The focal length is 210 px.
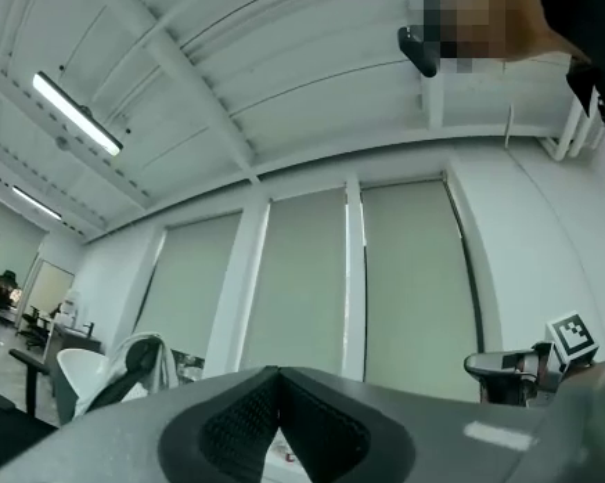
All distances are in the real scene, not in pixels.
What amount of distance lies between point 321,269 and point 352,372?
711 millimetres

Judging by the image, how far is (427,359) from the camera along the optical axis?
1.042 m

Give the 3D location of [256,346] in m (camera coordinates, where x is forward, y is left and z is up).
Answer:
(1.302, 0.304, -0.727)

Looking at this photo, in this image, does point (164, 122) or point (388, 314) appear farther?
point (164, 122)

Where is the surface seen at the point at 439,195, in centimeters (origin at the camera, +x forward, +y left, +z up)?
(154.7, -108.7, 37.6)

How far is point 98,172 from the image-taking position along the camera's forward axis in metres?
1.832

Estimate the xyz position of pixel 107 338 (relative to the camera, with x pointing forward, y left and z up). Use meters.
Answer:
(1.619, 2.231, -1.081)

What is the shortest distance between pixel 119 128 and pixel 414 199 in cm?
285.0

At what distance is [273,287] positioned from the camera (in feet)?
4.986

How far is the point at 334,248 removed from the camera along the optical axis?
5.045ft

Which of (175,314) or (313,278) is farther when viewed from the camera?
(175,314)

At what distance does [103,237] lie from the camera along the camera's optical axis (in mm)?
3219

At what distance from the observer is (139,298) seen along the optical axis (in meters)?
1.986

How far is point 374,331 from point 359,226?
74.2cm

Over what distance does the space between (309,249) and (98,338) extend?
2.769 metres

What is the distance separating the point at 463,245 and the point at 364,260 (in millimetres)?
706

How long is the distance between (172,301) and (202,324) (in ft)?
1.858

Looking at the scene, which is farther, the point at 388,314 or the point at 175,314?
the point at 175,314

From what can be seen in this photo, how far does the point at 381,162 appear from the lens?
1.643 meters

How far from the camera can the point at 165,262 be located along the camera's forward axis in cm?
223.4

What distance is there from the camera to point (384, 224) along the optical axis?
1.577m

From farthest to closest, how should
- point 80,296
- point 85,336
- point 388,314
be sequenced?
point 80,296 → point 85,336 → point 388,314

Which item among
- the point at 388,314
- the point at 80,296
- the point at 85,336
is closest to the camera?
the point at 388,314
